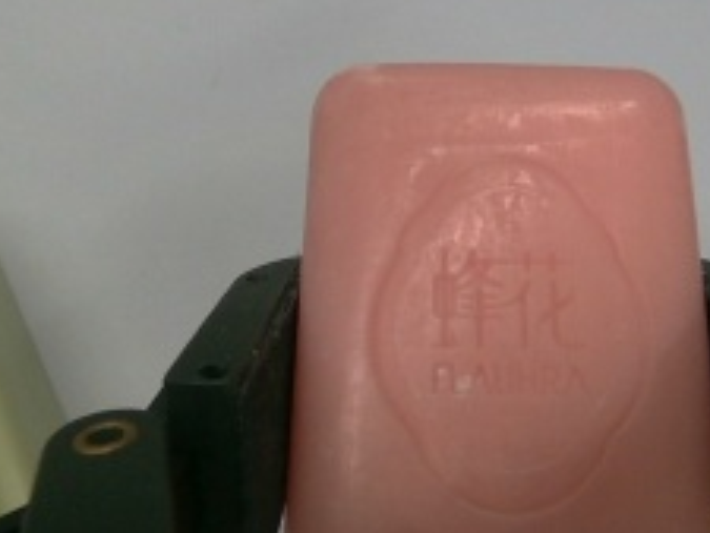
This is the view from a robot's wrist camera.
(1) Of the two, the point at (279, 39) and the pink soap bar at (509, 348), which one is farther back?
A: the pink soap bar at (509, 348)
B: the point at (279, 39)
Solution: B
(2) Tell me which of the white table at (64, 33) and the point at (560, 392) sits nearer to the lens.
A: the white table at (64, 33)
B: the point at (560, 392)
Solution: B
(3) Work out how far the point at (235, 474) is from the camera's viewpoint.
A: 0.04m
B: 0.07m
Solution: B
